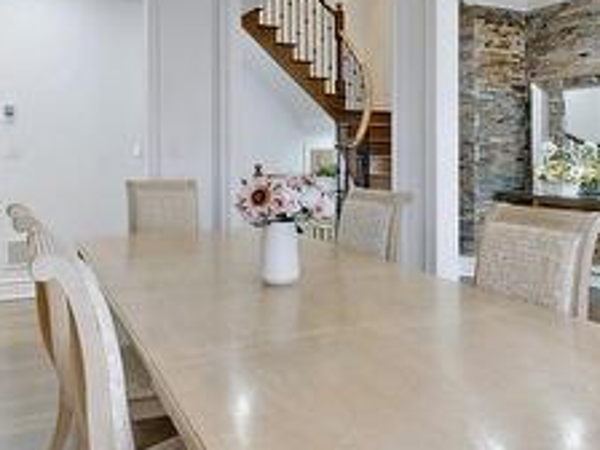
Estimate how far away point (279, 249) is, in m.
2.043
